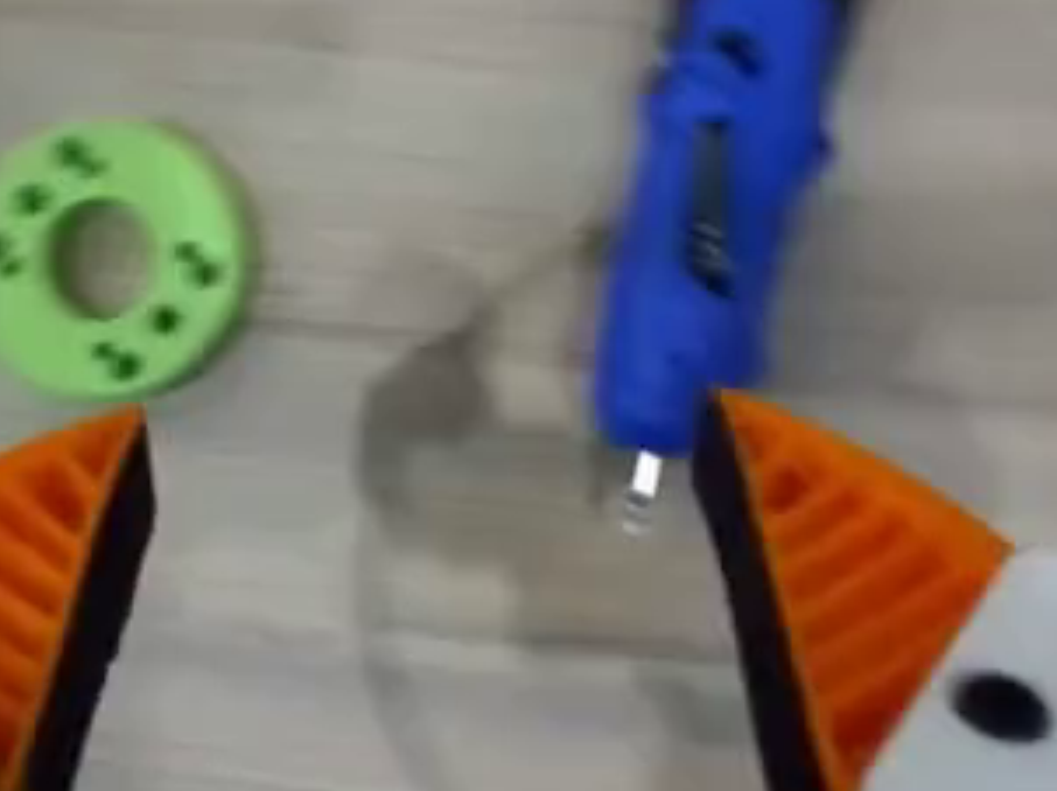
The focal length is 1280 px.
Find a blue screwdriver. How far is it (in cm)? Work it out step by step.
Pixel: (733, 148)
Opposite edges: (642, 121), (824, 157)
Apparent span = sqrt((824 - 642)^2 + (157 - 121)^2) = 186 px
Physical span: about 5.2 cm
Depth = focal length * physical span / apparent span = 1280 * 5.2 / 186 = 35.8 cm
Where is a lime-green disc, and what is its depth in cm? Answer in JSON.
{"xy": [103, 358], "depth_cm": 40.1}
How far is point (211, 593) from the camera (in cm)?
41.8
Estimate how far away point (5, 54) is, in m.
0.419
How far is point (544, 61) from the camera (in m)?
0.398
